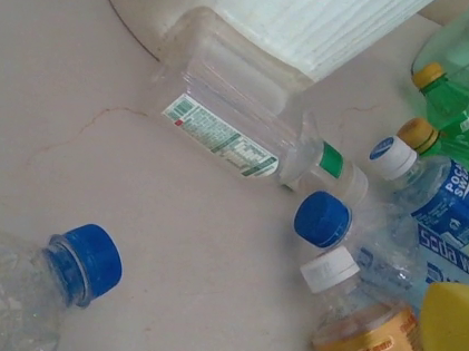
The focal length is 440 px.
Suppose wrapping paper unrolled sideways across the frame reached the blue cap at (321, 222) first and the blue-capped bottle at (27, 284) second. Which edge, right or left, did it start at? right
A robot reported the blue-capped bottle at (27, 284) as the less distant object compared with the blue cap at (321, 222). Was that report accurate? yes
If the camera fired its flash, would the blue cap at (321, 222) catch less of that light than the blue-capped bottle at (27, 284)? yes
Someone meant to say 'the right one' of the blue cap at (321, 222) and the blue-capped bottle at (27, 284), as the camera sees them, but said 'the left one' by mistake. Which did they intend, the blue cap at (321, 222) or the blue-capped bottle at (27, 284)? the blue cap
